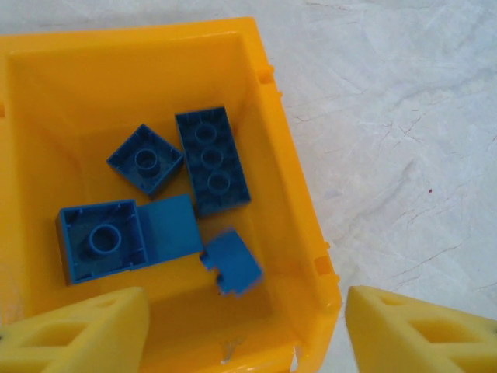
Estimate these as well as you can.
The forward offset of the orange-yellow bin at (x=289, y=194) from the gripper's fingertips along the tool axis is 5 centimeters.
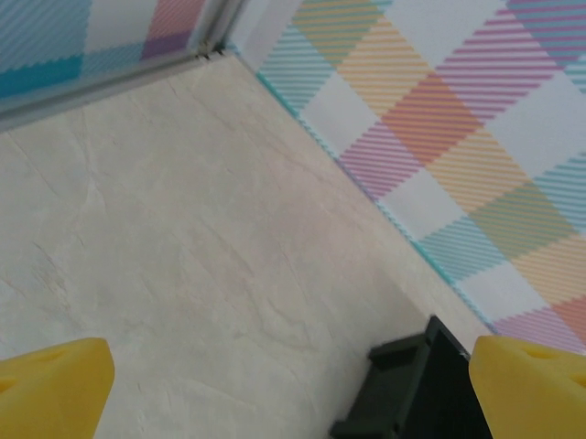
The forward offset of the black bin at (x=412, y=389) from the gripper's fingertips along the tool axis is 13 centimeters.
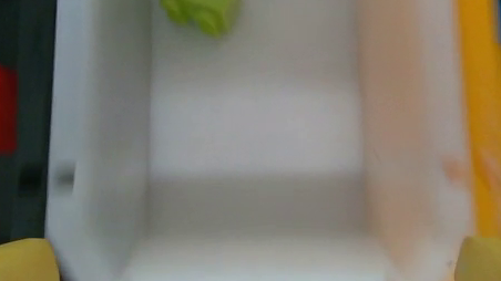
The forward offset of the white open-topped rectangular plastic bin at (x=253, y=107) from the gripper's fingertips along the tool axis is 11 centimeters.
